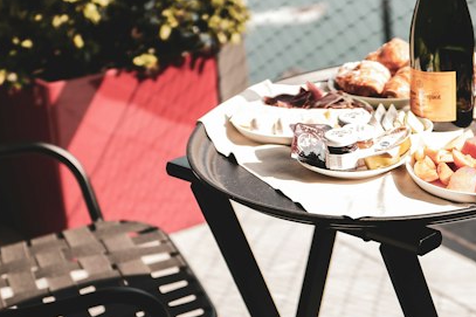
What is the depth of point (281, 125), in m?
1.819
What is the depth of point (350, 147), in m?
1.673
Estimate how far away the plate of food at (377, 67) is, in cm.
191.7
